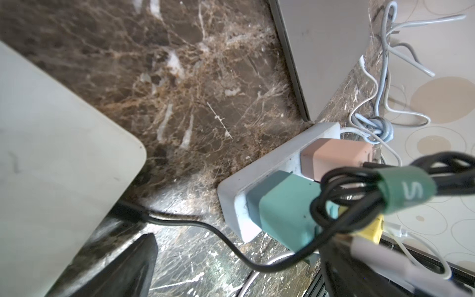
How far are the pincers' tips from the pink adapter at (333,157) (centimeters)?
Approximately 10.2 cm.
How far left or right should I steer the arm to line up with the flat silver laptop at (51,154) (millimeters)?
75 mm left.
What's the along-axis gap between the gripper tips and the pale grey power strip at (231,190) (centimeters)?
Approximately 3.4 cm.
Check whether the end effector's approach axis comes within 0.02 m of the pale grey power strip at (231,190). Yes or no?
Yes.
